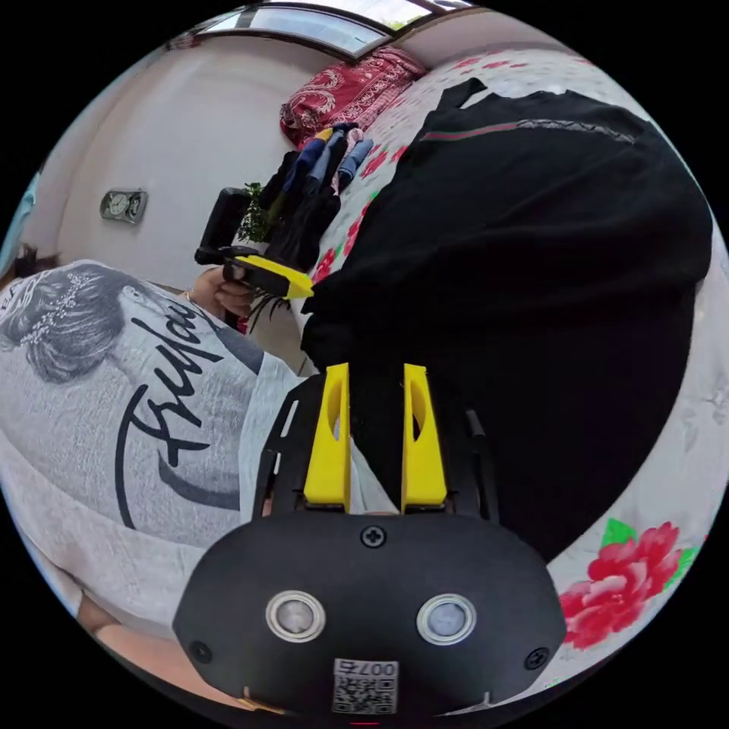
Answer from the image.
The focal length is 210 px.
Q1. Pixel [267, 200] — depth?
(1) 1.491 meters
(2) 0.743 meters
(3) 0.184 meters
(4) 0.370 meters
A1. (2) 0.743 meters

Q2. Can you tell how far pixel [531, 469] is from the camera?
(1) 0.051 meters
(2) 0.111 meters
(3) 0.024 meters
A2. (2) 0.111 meters

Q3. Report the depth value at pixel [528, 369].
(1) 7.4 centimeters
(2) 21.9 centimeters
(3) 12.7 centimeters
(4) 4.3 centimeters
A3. (3) 12.7 centimeters

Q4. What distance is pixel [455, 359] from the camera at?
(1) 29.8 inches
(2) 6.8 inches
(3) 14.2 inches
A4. (2) 6.8 inches

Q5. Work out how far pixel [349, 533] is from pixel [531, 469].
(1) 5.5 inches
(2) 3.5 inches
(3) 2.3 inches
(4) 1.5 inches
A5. (1) 5.5 inches

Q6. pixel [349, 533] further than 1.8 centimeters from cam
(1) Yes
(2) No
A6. (1) Yes

